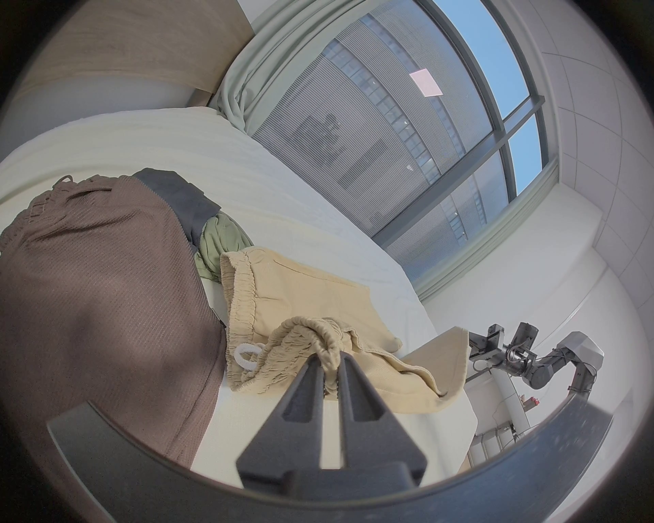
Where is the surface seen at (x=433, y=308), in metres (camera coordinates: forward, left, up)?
(1.961, -1.332, -0.570)

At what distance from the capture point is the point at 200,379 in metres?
0.116

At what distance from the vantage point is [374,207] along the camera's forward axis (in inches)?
55.93

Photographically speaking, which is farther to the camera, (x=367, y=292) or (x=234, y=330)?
(x=367, y=292)

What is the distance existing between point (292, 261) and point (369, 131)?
1153mm

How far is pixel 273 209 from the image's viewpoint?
1.541ft

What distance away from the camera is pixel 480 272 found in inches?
66.60

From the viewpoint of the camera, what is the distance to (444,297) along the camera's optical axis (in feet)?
6.267

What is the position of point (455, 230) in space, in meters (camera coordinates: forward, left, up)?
(1.580, -1.338, 0.332)

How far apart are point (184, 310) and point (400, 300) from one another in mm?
915

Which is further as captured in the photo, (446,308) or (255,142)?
(446,308)

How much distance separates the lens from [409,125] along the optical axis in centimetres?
99.0

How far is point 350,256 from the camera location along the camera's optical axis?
2.278ft

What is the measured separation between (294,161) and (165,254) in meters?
1.156

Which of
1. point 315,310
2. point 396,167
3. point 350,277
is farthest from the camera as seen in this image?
point 396,167

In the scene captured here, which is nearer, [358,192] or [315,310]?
[315,310]

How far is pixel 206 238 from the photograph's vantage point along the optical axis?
0.208 metres

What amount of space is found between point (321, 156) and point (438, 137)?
0.944 m

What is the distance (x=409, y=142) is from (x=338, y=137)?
535mm

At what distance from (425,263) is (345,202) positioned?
1.160 meters

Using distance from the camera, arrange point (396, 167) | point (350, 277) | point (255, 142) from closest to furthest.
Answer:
point (350, 277) < point (255, 142) < point (396, 167)

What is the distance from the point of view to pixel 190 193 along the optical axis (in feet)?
0.691

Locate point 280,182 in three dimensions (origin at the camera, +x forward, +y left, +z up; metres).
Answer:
(0.660, 0.186, 0.320)
